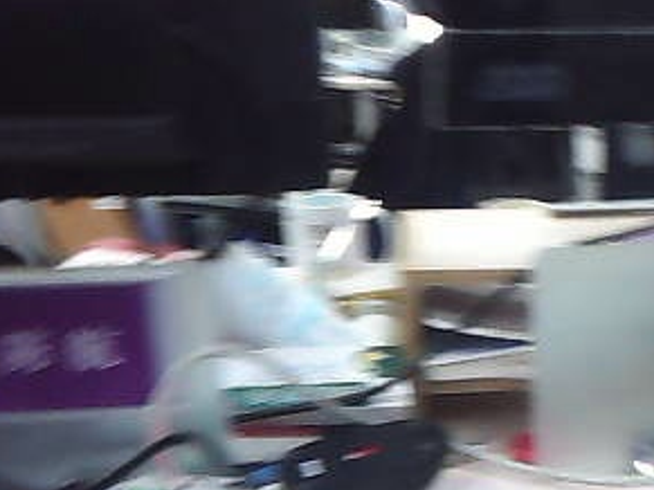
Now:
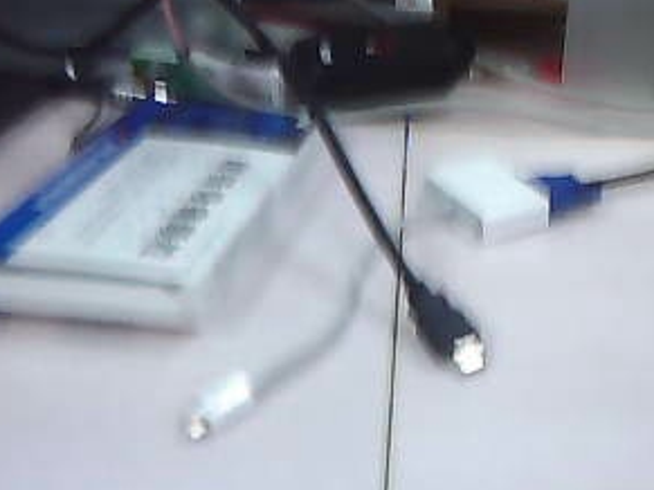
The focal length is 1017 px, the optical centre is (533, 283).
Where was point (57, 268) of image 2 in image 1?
out of view
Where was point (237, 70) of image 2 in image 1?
out of view
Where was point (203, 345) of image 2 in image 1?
out of view
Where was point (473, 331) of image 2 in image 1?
out of view
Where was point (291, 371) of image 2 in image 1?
out of view
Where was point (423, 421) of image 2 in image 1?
out of view
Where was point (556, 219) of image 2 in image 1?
out of view
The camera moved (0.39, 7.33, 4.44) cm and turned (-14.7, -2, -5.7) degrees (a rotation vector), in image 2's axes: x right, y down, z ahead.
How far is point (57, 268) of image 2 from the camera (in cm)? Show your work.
Match in image 1: out of view, so can't triangulate
Depth ≈ 40.1 cm
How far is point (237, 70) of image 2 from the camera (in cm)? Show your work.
Match in image 1: out of view, so can't triangulate
Depth ≈ 59.4 cm
